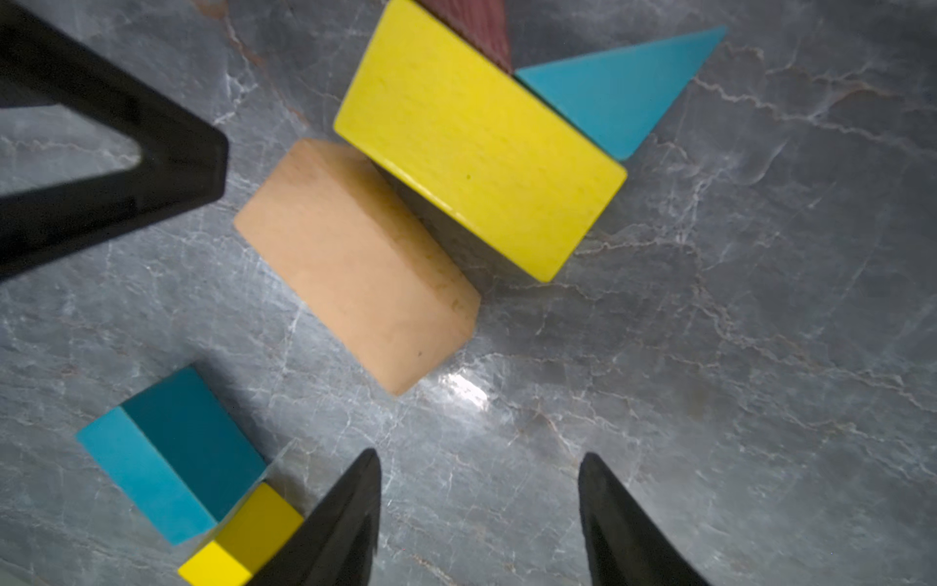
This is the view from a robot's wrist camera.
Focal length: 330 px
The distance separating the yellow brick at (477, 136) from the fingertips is 0.084m.
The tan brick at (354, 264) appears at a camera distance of 0.081m.
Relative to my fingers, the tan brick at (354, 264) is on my left.
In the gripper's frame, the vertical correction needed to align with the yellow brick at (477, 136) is 0.083m up.
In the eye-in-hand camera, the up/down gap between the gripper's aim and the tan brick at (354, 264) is 0.056m up.
